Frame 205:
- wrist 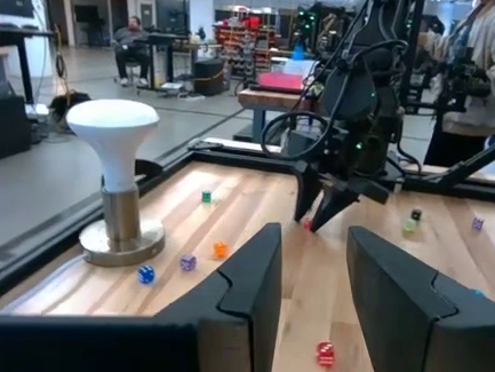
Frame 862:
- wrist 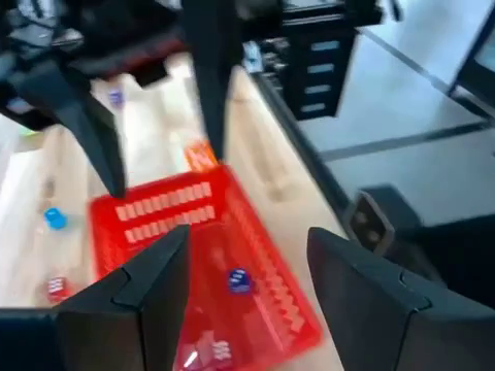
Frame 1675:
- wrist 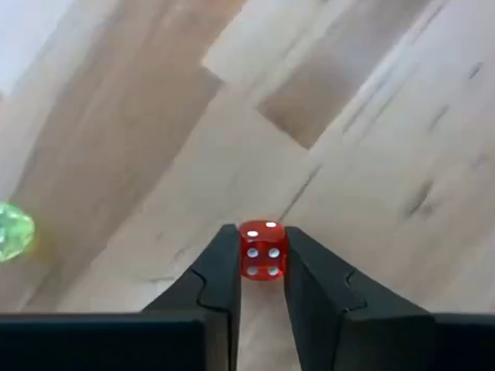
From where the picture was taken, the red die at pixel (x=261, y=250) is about 0.3ft away.
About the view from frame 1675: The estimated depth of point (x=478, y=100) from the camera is 0.4ft.
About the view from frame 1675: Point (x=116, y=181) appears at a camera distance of 0.4ft.
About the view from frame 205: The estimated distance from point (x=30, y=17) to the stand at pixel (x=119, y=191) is 12.8ft.
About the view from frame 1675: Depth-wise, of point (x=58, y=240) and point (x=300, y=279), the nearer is point (x=300, y=279).
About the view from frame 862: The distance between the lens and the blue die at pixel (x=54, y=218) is 1.0ft.
